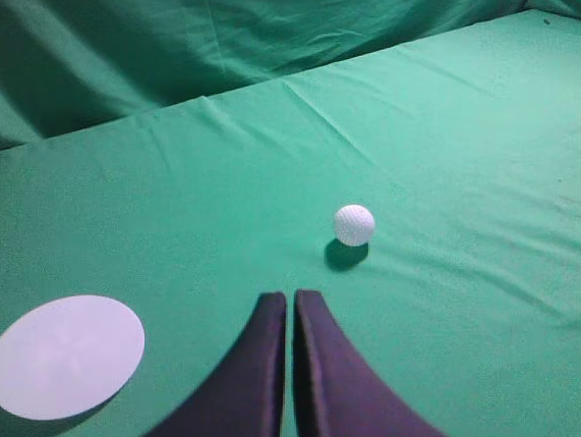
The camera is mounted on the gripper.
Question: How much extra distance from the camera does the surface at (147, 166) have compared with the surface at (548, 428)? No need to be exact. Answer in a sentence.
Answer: The surface at (147, 166) is farther from the camera than the surface at (548, 428) by 292 millimetres.

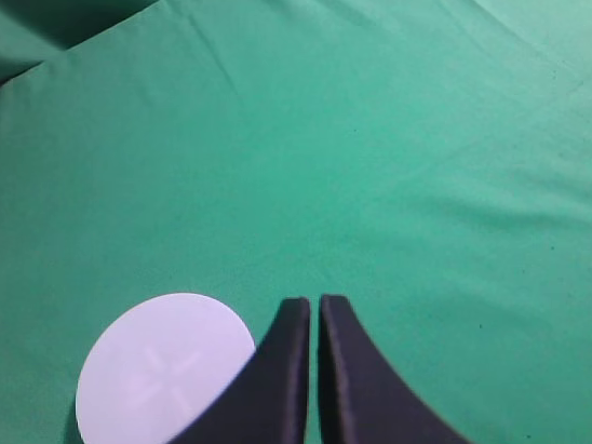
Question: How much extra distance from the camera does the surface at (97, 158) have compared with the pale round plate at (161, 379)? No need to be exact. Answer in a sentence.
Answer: The surface at (97, 158) is farther from the camera than the pale round plate at (161, 379) by 135 millimetres.

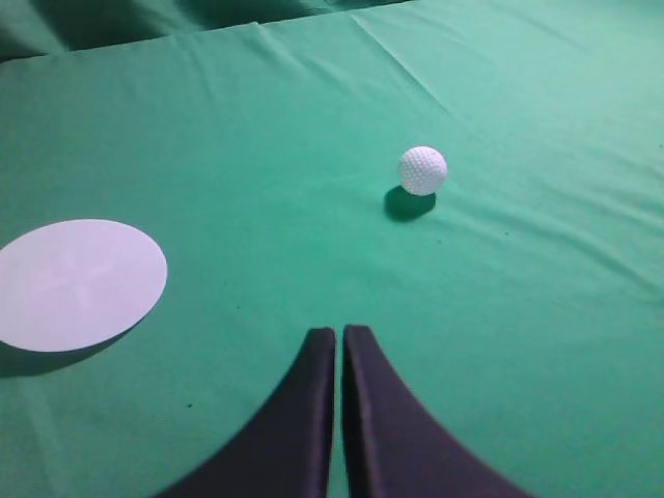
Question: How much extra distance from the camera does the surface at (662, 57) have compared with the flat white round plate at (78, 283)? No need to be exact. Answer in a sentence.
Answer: The surface at (662, 57) is farther from the camera than the flat white round plate at (78, 283) by 267 millimetres.

